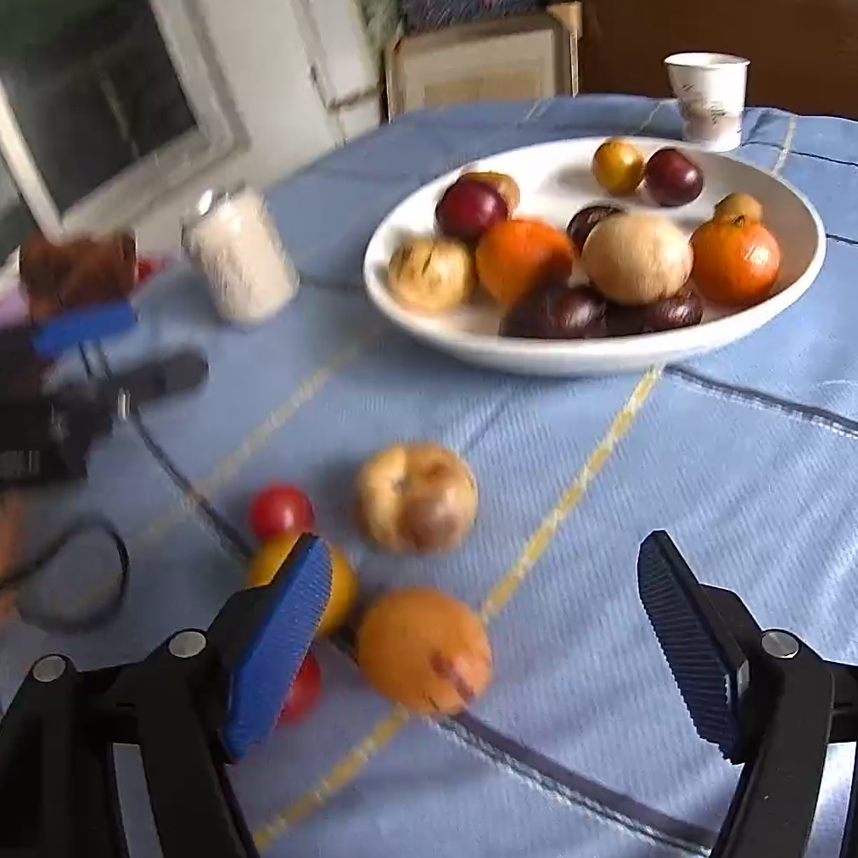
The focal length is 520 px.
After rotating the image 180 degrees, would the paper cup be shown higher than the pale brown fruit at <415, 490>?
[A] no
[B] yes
A
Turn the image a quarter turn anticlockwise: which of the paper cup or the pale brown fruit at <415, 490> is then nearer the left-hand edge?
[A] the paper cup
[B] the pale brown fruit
A
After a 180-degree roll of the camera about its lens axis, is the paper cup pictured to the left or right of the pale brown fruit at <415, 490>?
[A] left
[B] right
A
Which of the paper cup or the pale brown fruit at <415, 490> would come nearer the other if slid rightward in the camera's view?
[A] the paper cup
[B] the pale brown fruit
B
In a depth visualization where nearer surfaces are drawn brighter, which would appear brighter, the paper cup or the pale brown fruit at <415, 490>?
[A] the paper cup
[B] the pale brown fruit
B
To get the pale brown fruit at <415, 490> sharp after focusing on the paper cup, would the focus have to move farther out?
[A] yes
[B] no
B
